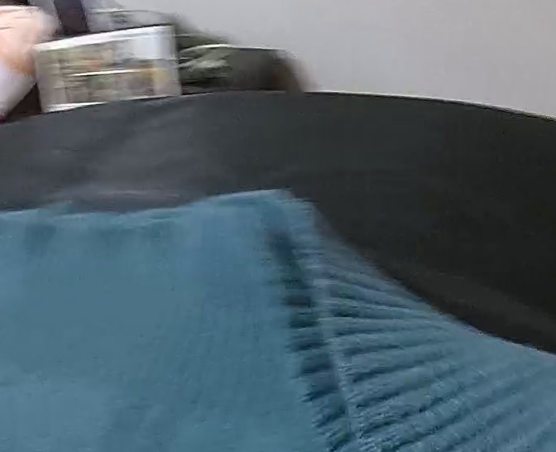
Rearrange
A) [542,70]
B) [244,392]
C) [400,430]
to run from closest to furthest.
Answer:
[400,430], [244,392], [542,70]

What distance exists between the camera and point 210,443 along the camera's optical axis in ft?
0.474

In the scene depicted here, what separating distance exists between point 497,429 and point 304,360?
6.3 centimetres

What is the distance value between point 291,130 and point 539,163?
0.149 metres

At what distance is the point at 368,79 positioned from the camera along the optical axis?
2.849ft

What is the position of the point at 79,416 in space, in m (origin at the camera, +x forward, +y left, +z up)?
(0.157, 0.068, -0.064)

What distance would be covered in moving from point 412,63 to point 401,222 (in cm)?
64.6

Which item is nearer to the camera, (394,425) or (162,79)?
(394,425)

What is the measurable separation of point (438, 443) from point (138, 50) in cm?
74.4

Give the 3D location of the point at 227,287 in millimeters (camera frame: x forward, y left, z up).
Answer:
(185, 19, -23)

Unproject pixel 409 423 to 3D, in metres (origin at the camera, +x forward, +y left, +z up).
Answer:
(0.130, -0.038, -0.052)

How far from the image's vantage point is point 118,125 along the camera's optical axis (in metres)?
0.369

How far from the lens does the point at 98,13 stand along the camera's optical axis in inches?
32.99

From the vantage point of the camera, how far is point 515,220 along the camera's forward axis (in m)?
0.232

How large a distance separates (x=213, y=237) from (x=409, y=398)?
0.319 feet

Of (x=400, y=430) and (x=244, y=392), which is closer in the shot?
(x=400, y=430)

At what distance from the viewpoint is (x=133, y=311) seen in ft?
0.621

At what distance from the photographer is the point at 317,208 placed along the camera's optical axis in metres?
0.254

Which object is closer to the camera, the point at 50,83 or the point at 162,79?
the point at 162,79

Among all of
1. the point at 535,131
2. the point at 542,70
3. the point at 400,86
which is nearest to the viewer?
the point at 535,131

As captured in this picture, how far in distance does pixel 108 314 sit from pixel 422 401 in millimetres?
122

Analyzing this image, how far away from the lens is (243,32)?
37.41 inches

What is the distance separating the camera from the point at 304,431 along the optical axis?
0.143 m
